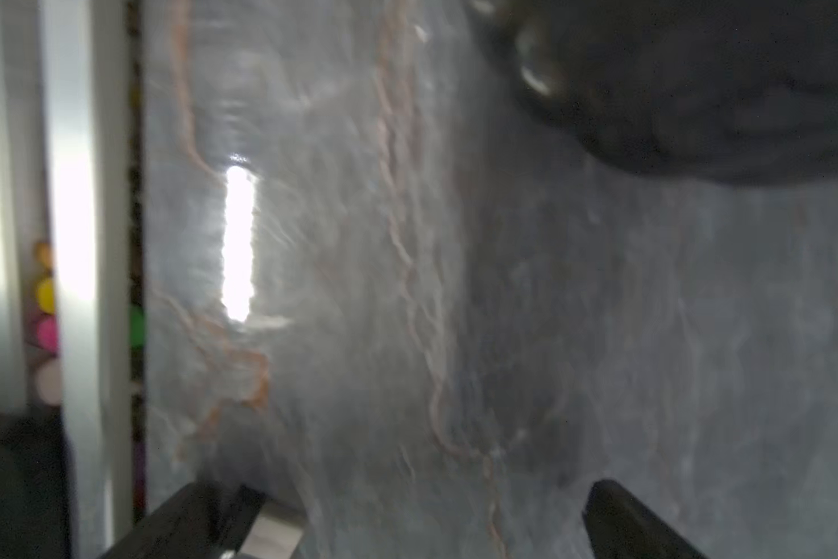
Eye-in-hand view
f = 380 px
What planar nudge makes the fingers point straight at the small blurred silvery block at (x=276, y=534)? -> left: 30 millimetres / down: 10 millimetres
